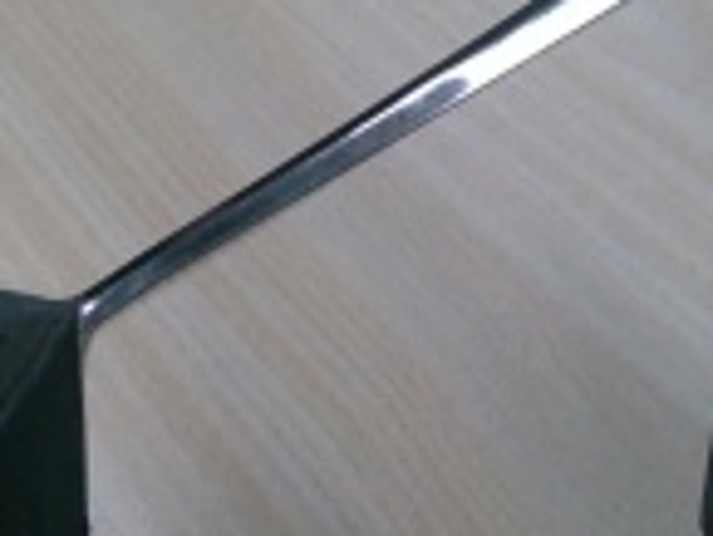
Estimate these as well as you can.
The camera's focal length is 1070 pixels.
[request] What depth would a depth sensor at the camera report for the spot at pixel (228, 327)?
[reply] 16.5 centimetres
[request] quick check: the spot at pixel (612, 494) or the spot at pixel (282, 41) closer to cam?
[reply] the spot at pixel (612, 494)
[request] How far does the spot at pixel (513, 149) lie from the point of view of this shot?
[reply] 17.8 centimetres
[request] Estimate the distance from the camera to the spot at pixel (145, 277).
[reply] 16.8 centimetres
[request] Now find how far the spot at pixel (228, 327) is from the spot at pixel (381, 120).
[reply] 4.4 centimetres
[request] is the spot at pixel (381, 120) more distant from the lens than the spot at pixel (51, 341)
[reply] yes
